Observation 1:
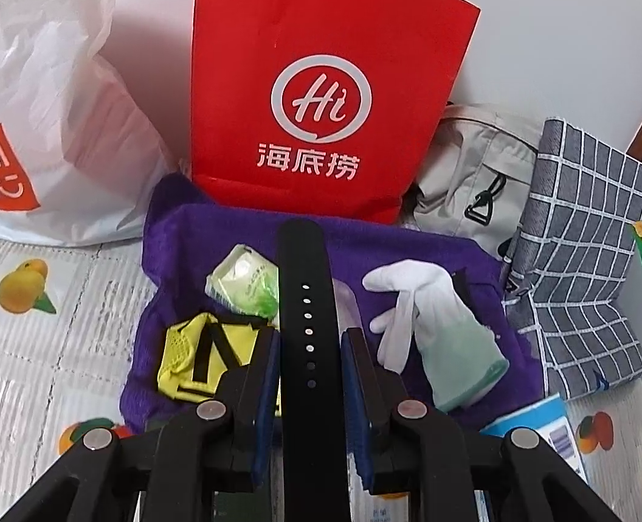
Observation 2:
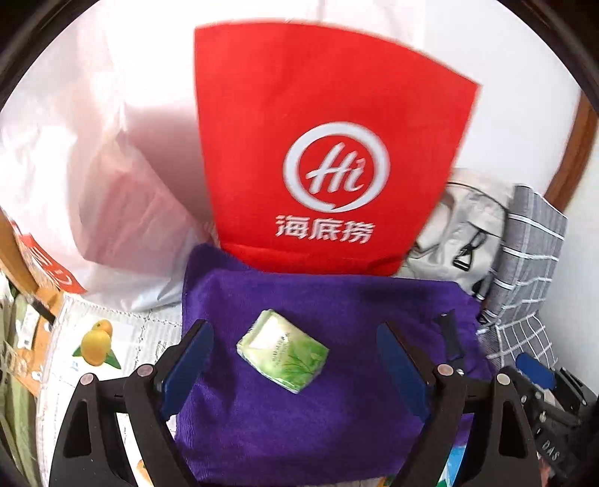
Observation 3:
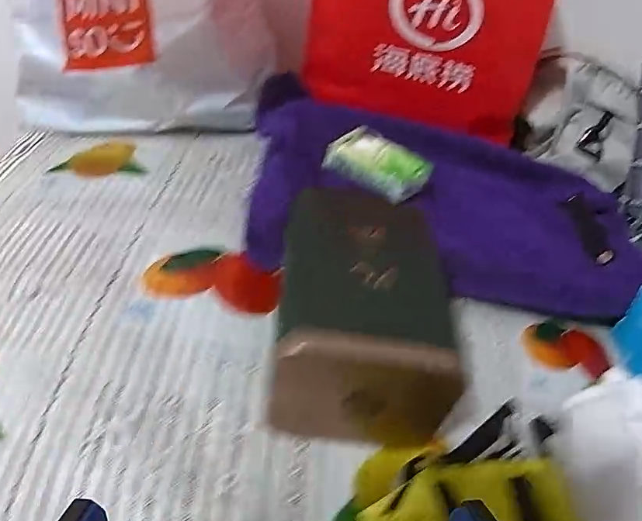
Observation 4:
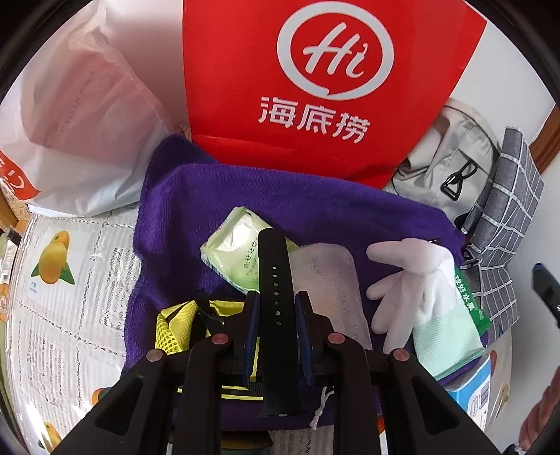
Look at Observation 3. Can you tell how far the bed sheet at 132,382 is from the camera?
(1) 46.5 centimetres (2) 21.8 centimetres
(2)

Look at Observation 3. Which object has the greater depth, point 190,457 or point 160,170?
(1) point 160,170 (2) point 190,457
(1)

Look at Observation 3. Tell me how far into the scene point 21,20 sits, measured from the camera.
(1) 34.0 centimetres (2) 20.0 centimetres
(1)

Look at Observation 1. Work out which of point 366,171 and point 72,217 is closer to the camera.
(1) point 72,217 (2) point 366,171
(1)

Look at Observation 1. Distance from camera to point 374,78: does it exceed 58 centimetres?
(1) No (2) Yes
(1)

